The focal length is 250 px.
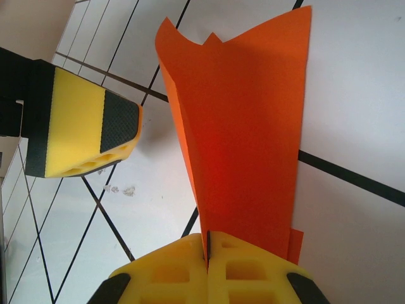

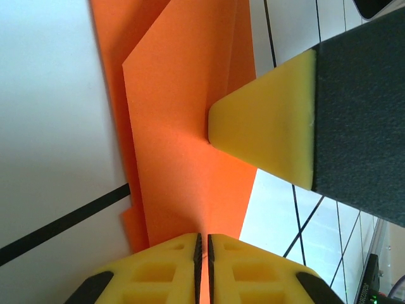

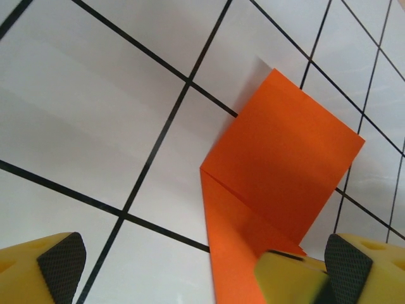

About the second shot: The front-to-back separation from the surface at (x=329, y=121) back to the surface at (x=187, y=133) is 4.0 centimetres.
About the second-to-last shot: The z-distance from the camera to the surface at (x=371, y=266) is 40.8 centimetres.
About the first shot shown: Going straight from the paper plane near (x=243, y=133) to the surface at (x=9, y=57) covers 12.5 centimetres.
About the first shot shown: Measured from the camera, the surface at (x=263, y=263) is 6.9 centimetres away.
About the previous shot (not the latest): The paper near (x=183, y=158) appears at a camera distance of 9.8 centimetres.
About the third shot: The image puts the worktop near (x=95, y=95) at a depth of 14.7 centimetres.
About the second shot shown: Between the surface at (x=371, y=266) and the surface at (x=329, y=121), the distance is 47.1 centimetres.
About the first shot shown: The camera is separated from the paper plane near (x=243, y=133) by 11.6 centimetres.
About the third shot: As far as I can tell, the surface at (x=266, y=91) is 20.8 centimetres from the camera.
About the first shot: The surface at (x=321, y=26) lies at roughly 10.7 centimetres from the camera.
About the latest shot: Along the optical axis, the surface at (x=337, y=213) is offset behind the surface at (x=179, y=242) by 8.5 centimetres.
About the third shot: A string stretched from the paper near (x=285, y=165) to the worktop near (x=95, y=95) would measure 15.8 centimetres.
